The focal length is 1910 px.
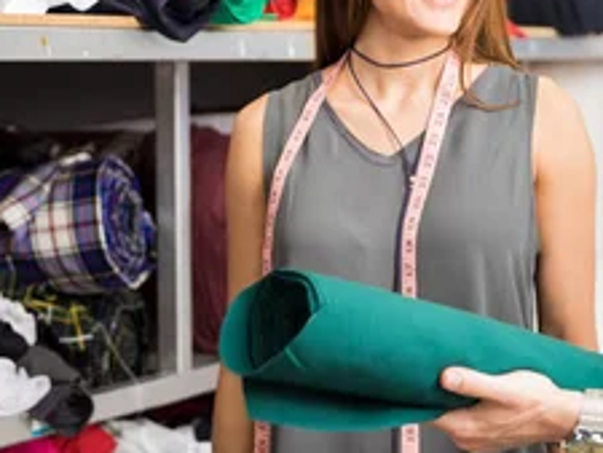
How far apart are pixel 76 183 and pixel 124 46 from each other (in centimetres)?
38

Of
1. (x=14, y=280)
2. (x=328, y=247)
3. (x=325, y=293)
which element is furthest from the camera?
(x=14, y=280)

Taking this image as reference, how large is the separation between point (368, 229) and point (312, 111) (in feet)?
0.55

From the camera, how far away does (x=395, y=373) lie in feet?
5.14

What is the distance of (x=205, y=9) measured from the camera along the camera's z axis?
302 centimetres

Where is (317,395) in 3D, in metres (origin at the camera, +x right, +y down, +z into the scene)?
(0.01, 0.14, 1.61)

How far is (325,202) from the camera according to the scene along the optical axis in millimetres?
2094

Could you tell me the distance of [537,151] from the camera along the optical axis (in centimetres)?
211

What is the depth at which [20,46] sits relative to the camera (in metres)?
2.68

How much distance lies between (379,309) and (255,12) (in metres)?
1.69

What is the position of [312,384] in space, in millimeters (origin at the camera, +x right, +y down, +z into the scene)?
(9, 131, 1590)

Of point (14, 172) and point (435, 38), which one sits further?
point (14, 172)

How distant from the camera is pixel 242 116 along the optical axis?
219 cm

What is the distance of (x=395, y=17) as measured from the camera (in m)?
2.17

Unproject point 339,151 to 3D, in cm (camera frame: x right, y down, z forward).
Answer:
(4, -8, 212)

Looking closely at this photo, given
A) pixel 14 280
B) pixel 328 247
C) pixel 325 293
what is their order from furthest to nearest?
pixel 14 280
pixel 328 247
pixel 325 293

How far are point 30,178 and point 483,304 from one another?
4.37 feet

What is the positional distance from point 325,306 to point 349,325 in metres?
0.03

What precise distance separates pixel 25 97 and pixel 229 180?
244 centimetres

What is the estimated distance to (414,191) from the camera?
2077 millimetres

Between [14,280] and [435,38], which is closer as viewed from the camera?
[435,38]

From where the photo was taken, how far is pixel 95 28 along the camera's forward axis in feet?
9.31
